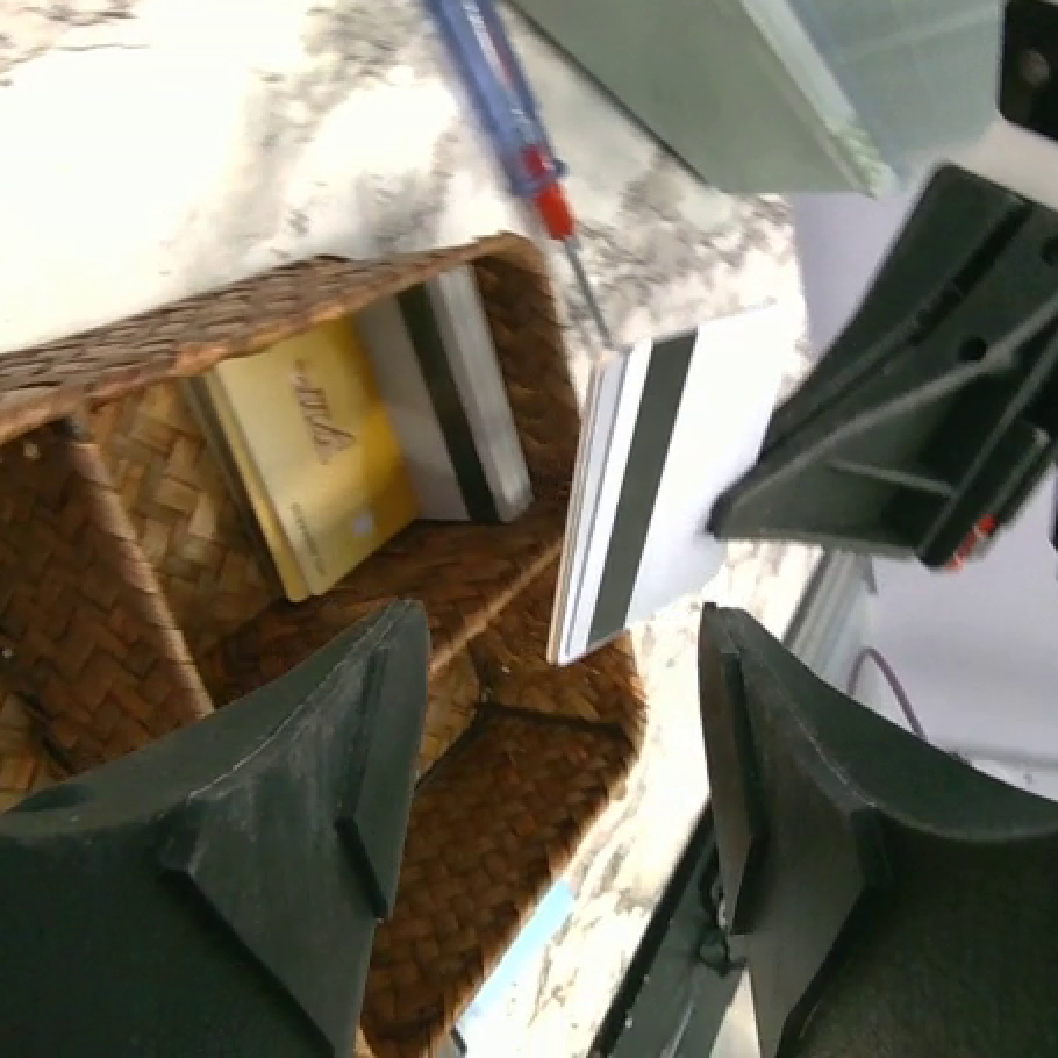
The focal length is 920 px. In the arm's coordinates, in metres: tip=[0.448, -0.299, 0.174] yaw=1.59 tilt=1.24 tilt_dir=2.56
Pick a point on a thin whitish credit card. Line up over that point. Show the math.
Thin whitish credit card: pixel (680, 405)
Going straight down, the gripper lands at: (57, 593)
Offset right in the picture ≈ 0.048 m
Offset up in the picture ≈ 0.042 m
Picture right, in the arm's axes = (cos(yaw), sin(yaw)) = (cos(1.59), sin(1.59)) = (-0.019, 1.000)
Picture up, in the arm's axes = (-sin(yaw), cos(yaw)) = (-1.000, -0.019)
Move = offset right × picture right + offset up × picture up = 0.048 × (-0.019, 1.000) + 0.042 × (-1.000, -0.019) = (-0.043, 0.047) m
Goal = tip + move = (0.448, -0.299) + (-0.043, 0.047) = (0.405, -0.252) m
Distance to move = √((-0.043)² + 0.047²) = 0.064 m
Lined up before moving (within 0.02 m)? 0.064 ≥ 0.02, so no
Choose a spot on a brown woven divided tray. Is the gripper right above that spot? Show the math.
Brown woven divided tray: pixel (61, 591)
Going straight down, the gripper lands at: (57, 593)
Offset right in the picture ≈ -0.025 m
Offset up in the picture ≈ 0.003 m
Picture right, in the arm's axes = (cos(yaw), sin(yaw)) = (cos(1.59), sin(1.59)) = (-0.019, 1.000)
Picture up, in the arm's axes = (-sin(yaw), cos(yaw)) = (-1.000, -0.019)
Move = offset right × picture right + offset up × picture up = -0.025 × (-0.019, 1.000) + 0.003 × (-1.000, -0.019) = (-0.003, -0.025) m
Goal = tip + move = (0.448, -0.299) + (-0.003, -0.025) = (0.445, -0.324) m
Distance to move = √((-0.003)² + (-0.025)²) = 0.025 m
Lined up (within 0.02 m)? 0.025 ≥ 0.02, so no
